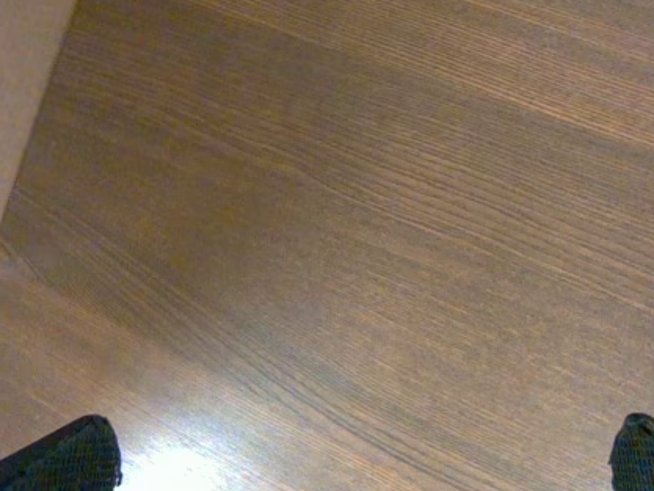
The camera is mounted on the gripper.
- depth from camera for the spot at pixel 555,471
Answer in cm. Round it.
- 33 cm
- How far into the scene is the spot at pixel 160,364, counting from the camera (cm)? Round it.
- 44 cm
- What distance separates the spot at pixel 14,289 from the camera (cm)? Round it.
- 50 cm
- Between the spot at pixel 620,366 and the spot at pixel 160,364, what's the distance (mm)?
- 357 mm
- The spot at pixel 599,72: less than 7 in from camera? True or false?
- False
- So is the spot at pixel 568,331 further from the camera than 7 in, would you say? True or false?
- True
